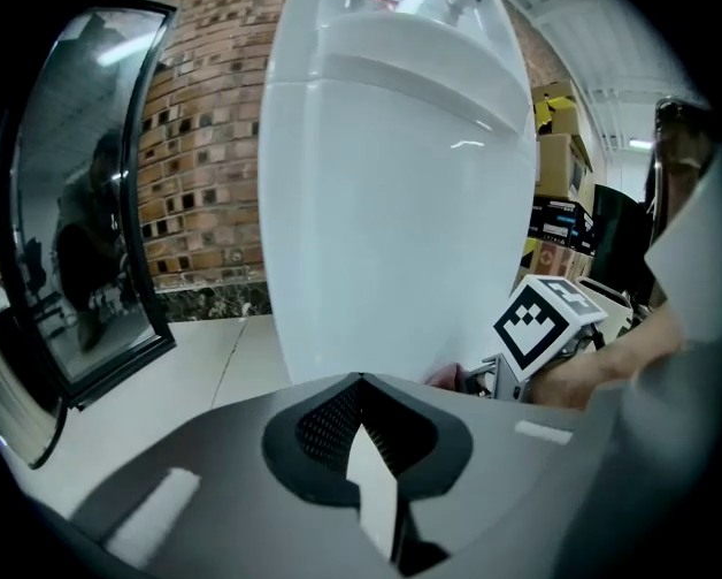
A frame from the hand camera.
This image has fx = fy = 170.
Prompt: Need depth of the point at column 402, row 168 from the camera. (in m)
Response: 0.101 m

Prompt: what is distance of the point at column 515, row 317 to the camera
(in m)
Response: 0.111 m

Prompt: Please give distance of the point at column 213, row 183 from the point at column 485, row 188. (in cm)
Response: 59.9 cm

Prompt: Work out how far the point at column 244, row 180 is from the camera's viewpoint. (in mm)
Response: 369 mm

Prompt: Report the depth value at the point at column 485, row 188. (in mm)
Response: 124 mm

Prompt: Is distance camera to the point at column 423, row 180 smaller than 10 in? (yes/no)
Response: yes

